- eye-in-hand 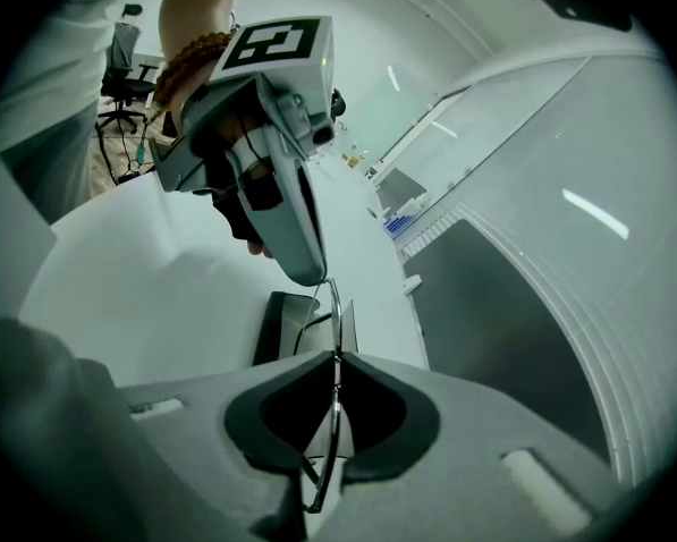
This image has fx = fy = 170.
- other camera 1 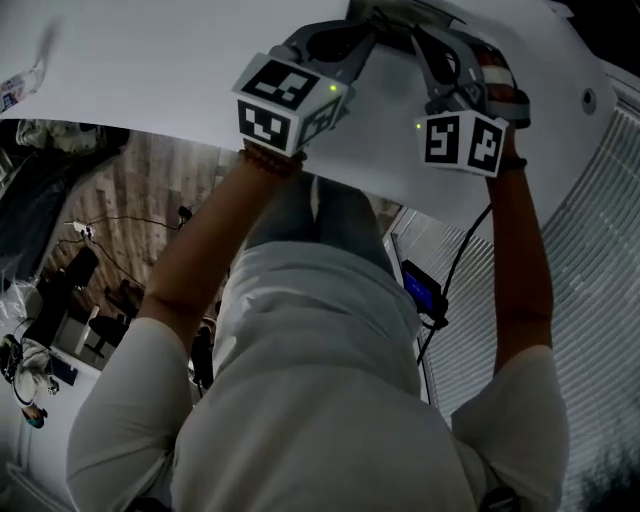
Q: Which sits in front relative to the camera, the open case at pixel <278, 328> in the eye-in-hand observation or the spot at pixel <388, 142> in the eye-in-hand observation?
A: The open case at pixel <278, 328> in the eye-in-hand observation
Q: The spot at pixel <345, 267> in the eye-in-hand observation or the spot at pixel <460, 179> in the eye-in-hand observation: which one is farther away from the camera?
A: The spot at pixel <460, 179> in the eye-in-hand observation
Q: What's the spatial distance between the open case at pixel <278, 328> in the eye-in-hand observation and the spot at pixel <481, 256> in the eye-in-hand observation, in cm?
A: Roughly 40.3 centimetres
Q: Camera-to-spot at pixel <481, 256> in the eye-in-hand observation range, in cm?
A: Roughly 30.6 centimetres
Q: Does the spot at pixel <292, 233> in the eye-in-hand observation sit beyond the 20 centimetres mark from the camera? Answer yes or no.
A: No
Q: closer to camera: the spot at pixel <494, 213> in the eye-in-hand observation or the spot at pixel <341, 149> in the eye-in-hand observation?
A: The spot at pixel <494, 213> in the eye-in-hand observation
